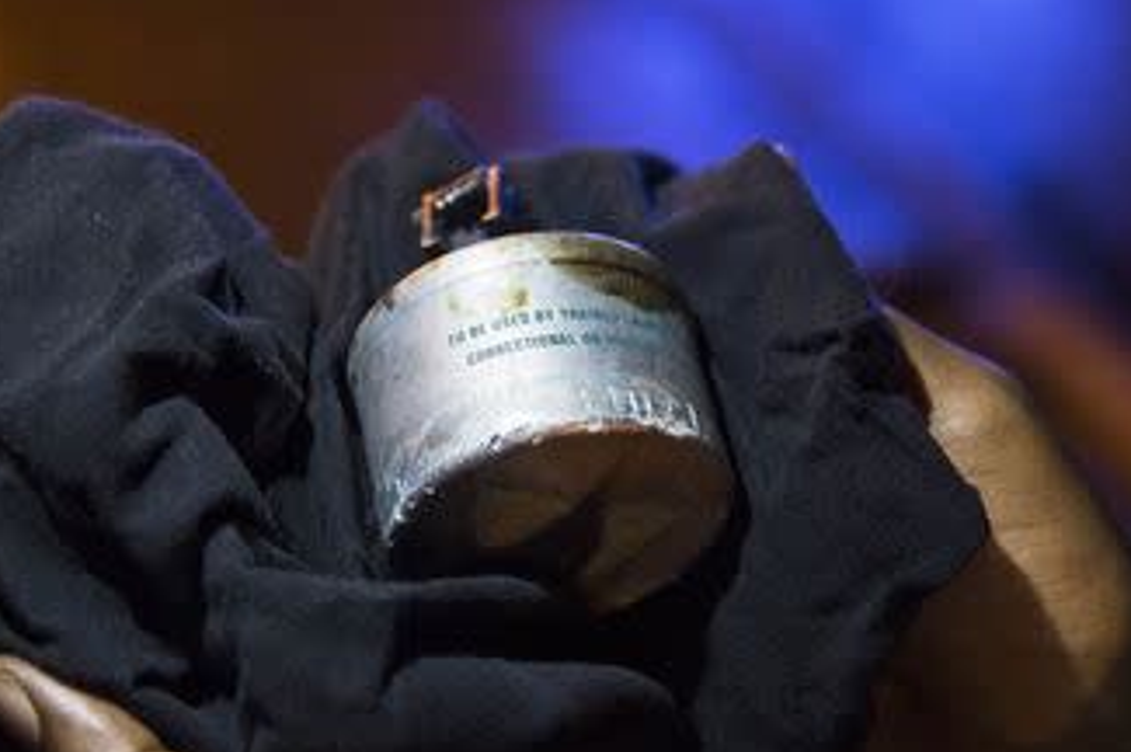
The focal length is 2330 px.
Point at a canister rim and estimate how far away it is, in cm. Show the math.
Position in the image: (516, 241)
Edges: (370, 308), (659, 259)
Size in pixels = √((659 - 370)² + (308 - 259)²) = 293 px
Real size ≈ 5.8 cm
Depth = focal length × real size / size in pixels = 2330 × 5.8 / 293 = 46.1 cm
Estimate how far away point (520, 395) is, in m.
0.435
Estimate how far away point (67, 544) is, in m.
0.448
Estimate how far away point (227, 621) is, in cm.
42.9
